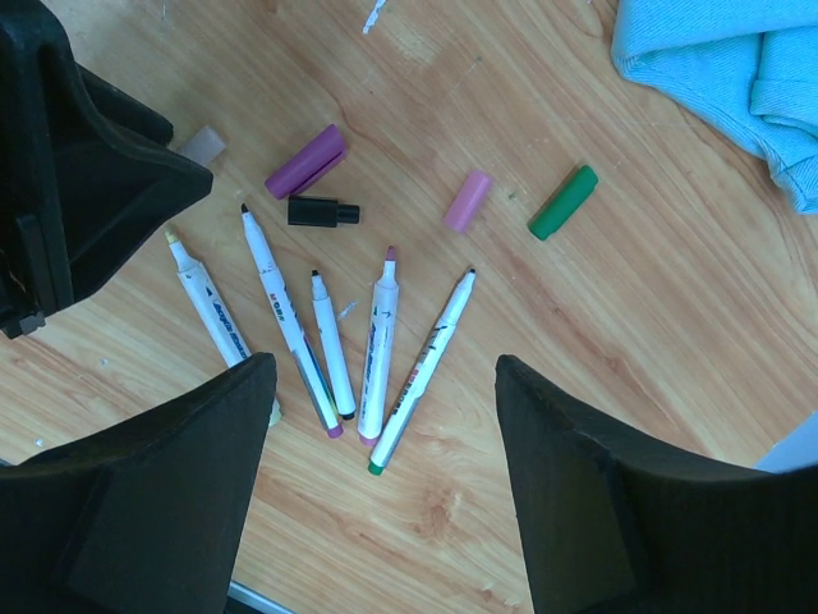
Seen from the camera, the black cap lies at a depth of 23.0 centimeters.
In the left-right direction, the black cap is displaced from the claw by 4.0 centimeters to the left.
